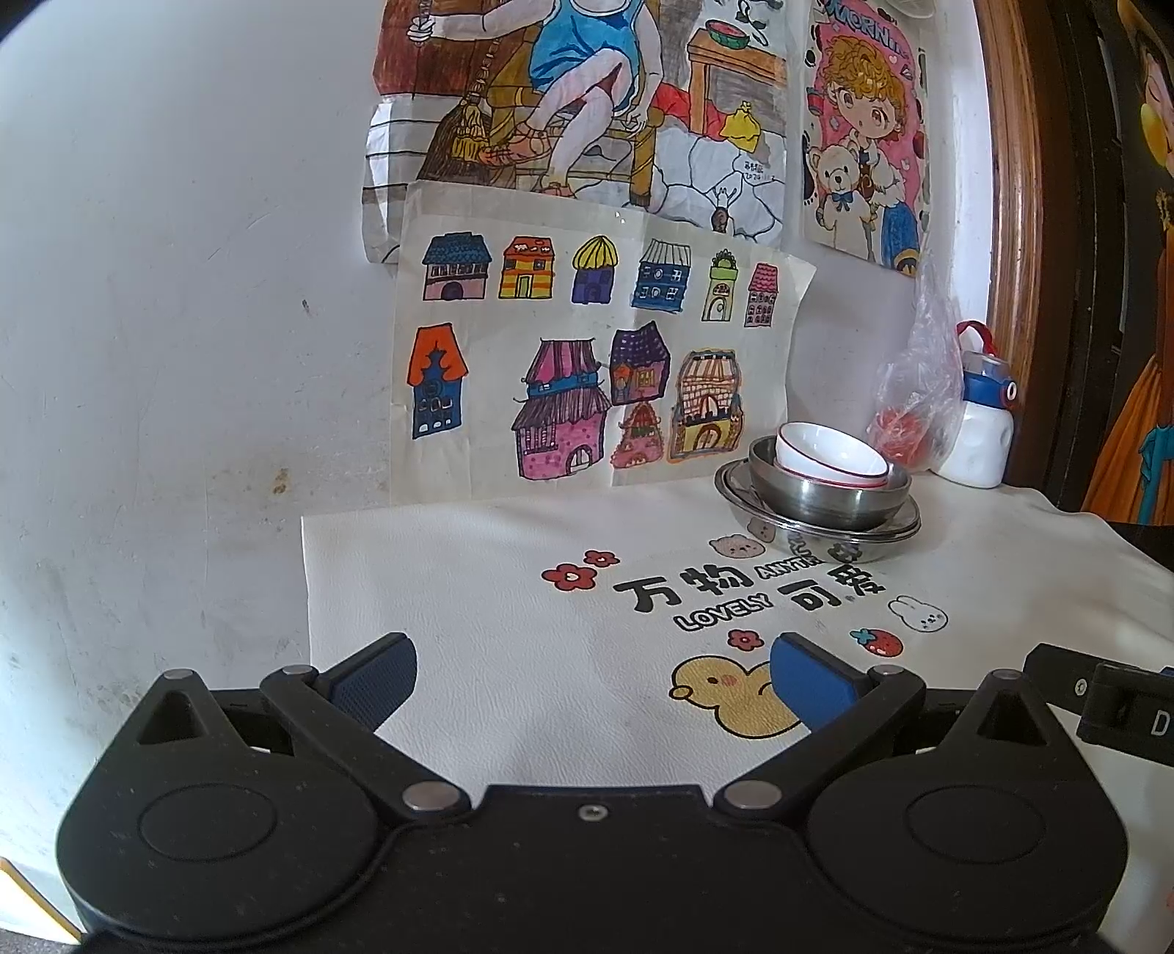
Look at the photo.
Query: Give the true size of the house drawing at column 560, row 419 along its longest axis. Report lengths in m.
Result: Around 0.110 m, longest side.
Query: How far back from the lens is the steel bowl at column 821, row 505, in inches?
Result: Looks like 13.7 in.
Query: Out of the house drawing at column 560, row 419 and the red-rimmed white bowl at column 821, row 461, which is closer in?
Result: The red-rimmed white bowl is nearer.
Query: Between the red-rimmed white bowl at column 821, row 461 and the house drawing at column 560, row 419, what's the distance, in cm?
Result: Roughly 20.0 cm.
